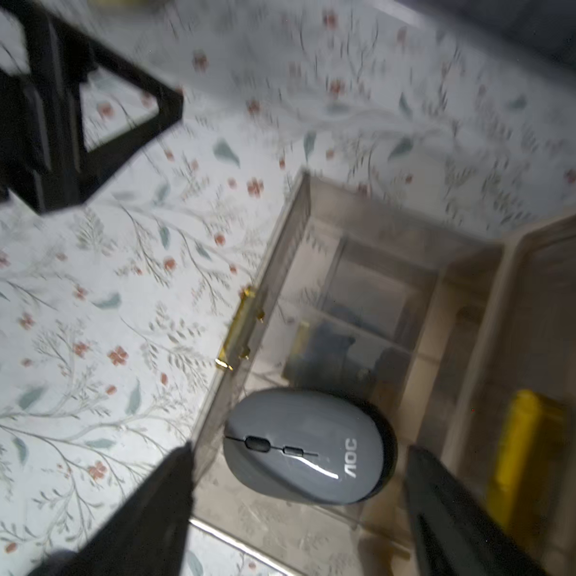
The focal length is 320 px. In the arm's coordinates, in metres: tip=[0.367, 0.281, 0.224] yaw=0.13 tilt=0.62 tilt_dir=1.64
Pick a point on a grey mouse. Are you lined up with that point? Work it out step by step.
Grey mouse: pixel (309, 447)
Where the gripper would land if lowered vertically: (297, 397)
Gap right in the picture ≈ 0.008 m
Gap up in the picture ≈ -0.027 m
Picture right, in the arm's axes = (cos(yaw), sin(yaw)) = (cos(0.13), sin(0.13)) = (0.992, 0.130)
Picture up, in the arm's axes = (-sin(yaw), cos(yaw)) = (-0.130, 0.992)
Move = gap right * picture right + gap up * picture up = 0.008 * (0.992, 0.130) + (-0.027) * (-0.130, 0.992) = (0.011, -0.026) m
New position = tip + move = (0.367, 0.281) + (0.011, -0.026) = (0.378, 0.255) m
Distance to move = sqrt(0.011^2 + (-0.026)^2) = 0.028 m
Lined up (within 0.02 m)? 0.028 >= 0.02, so no
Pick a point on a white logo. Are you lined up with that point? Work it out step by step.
White logo: pixel (351, 440)
Where the gripper would land if lowered vertically: (297, 397)
Gap right in the picture ≈ 0.032 m
Gap up in the picture ≈ -0.023 m
Picture right, in the arm's axes = (cos(yaw), sin(yaw)) = (cos(0.13), sin(0.13)) = (0.992, 0.130)
Picture up, in the arm's axes = (-sin(yaw), cos(yaw)) = (-0.130, 0.992)
Move = gap right * picture right + gap up * picture up = 0.032 * (0.992, 0.130) + (-0.023) * (-0.130, 0.992) = (0.035, -0.019) m
New position = tip + move = (0.367, 0.281) + (0.035, -0.019) = (0.402, 0.262) m
Distance to move = sqrt(0.035^2 + (-0.019)^2) = 0.040 m
Lined up (within 0.02 m)? 0.040 >= 0.02, so no
